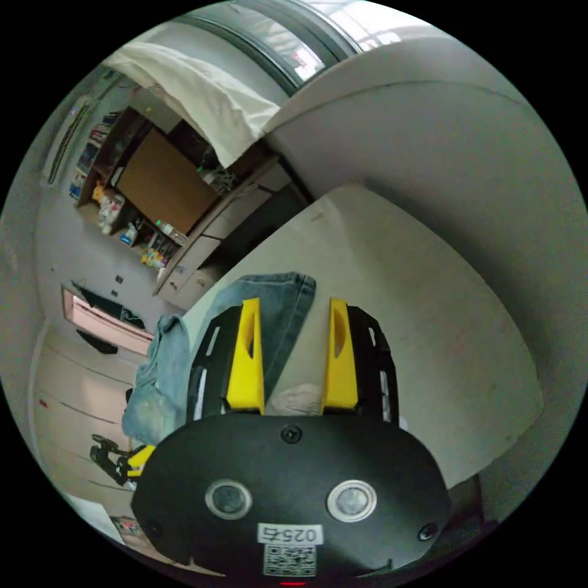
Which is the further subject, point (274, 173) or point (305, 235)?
point (274, 173)

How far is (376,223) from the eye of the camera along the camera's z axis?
0.627 feet

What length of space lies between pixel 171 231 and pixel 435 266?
4.387 ft

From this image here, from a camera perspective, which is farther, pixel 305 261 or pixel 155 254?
pixel 155 254

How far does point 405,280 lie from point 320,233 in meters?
0.14

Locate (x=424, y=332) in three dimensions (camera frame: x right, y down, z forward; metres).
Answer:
(0.104, 0.027, 0.115)

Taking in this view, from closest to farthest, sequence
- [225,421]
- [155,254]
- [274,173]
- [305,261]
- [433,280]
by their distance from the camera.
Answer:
[225,421] < [433,280] < [305,261] < [274,173] < [155,254]

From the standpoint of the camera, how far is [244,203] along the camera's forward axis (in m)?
0.87

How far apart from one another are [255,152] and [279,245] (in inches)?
38.77

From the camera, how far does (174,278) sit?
3.576 feet

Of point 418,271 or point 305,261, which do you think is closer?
point 418,271

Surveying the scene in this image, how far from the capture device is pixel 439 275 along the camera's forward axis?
4.86 inches

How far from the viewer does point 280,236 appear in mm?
299

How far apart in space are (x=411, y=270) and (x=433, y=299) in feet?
0.12

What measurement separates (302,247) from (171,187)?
1.18 meters

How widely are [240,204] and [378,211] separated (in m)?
0.90

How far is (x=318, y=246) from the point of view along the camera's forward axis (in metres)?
0.23

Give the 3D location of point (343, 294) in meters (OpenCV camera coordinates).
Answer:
(0.050, -0.005, 0.177)

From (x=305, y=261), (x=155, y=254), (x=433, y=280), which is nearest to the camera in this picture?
(x=433, y=280)

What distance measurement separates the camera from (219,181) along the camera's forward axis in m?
0.85

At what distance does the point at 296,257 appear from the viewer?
24.7cm

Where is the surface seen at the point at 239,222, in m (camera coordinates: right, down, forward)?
(-0.340, -0.468, 0.946)

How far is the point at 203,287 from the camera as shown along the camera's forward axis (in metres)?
1.23
